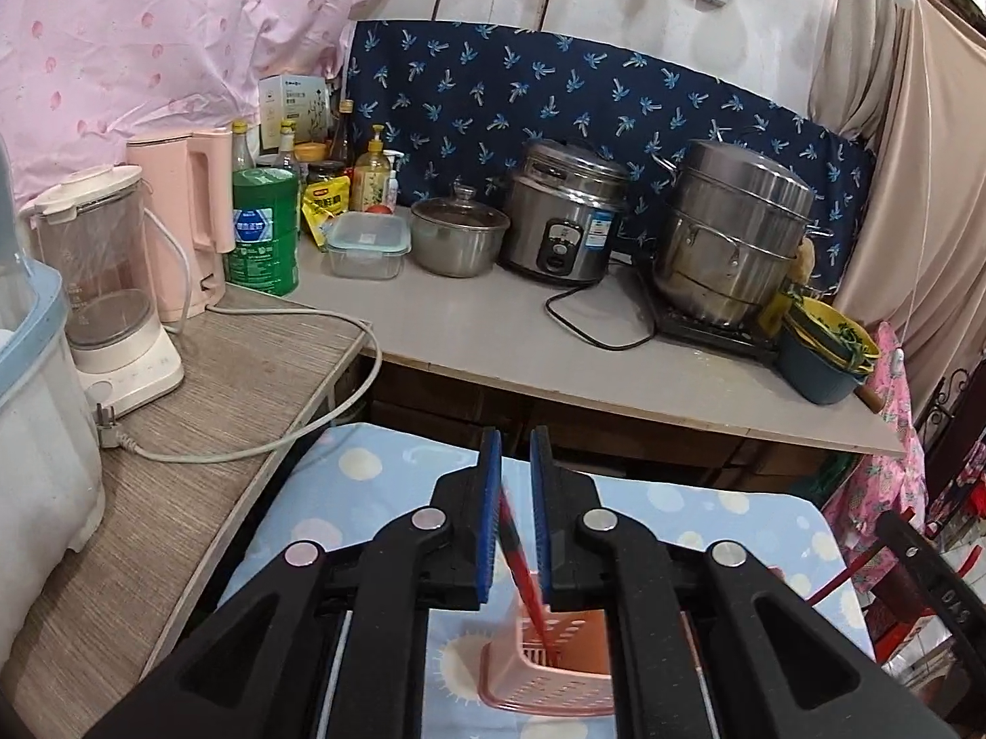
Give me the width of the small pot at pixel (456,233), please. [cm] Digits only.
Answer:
17.3
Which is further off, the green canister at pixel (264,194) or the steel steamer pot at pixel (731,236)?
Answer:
steel steamer pot
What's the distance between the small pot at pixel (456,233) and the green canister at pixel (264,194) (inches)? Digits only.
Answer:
13.3
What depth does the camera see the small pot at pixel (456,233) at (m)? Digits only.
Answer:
0.713
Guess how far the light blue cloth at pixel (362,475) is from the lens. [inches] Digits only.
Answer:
15.5
